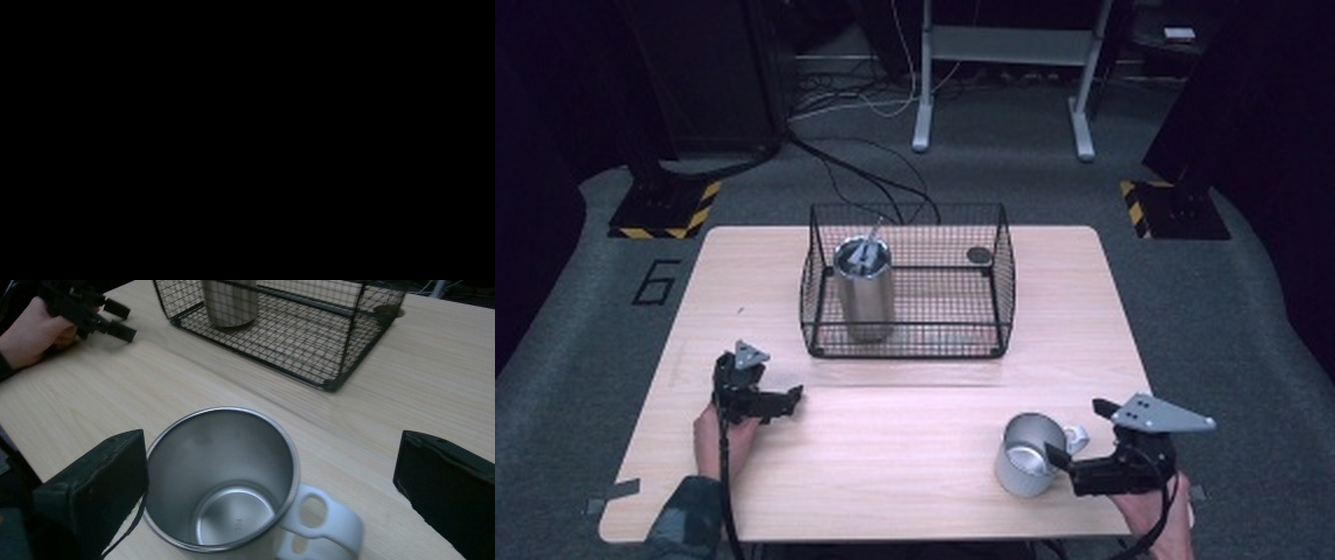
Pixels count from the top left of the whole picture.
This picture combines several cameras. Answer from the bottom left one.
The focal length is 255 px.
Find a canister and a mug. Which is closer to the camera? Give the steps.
Canister: at (230, 299), depth ≈ 37.0 cm
Mug: at (223, 473), depth ≈ 22.2 cm
Comparison: 22.2 < 37.0
Closer to the camera: mug
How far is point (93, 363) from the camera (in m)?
0.39
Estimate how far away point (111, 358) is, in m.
0.40
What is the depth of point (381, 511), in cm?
21.4
